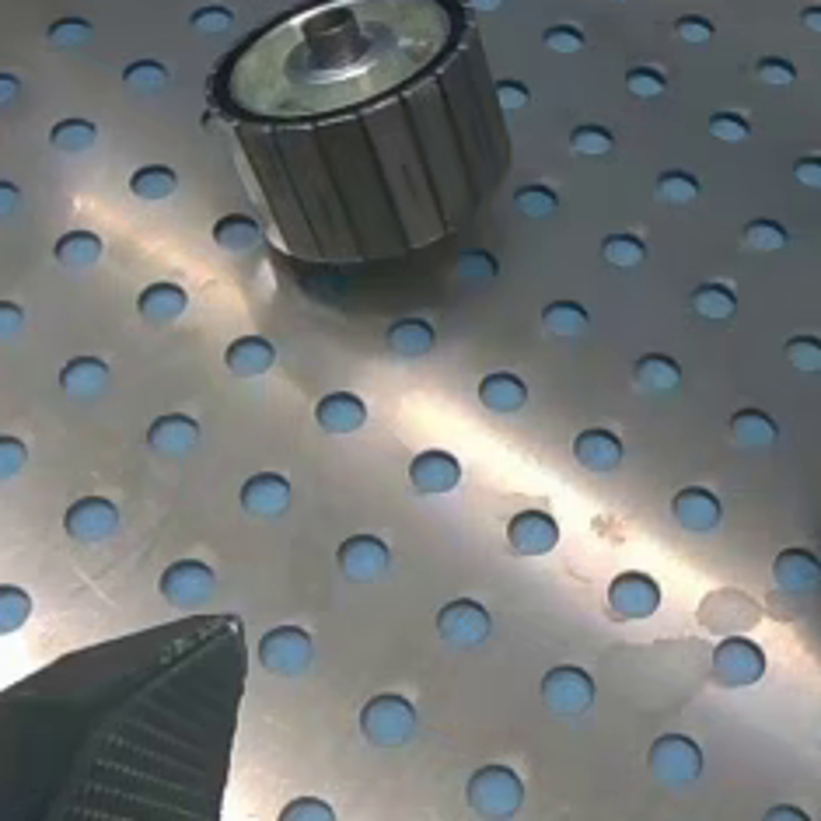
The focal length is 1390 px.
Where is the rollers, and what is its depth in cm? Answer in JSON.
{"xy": [361, 117], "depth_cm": 17.7}
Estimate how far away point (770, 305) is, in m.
0.208
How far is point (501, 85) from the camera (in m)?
0.226
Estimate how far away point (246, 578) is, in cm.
17.8
